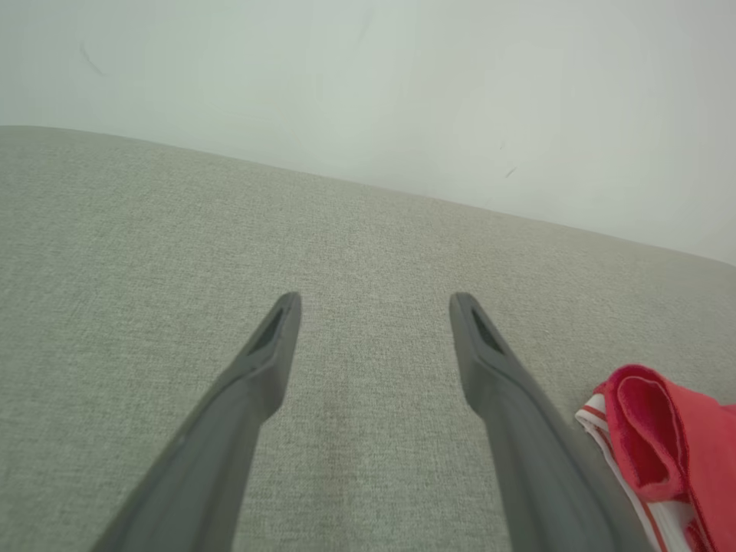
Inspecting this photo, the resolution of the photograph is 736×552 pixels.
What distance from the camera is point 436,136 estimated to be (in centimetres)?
51.4

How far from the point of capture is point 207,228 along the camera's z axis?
0.840 ft

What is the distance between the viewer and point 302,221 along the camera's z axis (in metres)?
0.290

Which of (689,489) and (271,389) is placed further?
(689,489)

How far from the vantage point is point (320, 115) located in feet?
1.586

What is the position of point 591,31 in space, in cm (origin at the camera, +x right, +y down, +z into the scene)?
(27.7, -30.3, 44.2)

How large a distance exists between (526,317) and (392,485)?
15.7 cm

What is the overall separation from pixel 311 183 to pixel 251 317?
19.0 centimetres

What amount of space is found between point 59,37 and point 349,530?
22.46 inches

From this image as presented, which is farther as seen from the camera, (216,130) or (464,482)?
(216,130)

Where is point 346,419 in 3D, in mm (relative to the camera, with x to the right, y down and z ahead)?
(-10, 67, 176)

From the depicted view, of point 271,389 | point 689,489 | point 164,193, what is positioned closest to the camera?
point 271,389

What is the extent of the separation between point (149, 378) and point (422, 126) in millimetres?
452

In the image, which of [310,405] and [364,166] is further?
[364,166]

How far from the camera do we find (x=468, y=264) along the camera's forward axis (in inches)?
11.78

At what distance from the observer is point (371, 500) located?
154 millimetres

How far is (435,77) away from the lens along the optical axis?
465mm

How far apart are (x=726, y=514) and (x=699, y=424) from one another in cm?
4.1

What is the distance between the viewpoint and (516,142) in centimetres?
52.9

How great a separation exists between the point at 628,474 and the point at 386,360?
0.126 metres

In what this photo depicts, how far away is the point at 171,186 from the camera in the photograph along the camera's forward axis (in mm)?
288

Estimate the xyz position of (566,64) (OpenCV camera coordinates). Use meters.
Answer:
(0.256, -0.273, 0.464)

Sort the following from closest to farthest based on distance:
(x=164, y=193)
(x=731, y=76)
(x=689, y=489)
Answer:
(x=689, y=489) < (x=164, y=193) < (x=731, y=76)
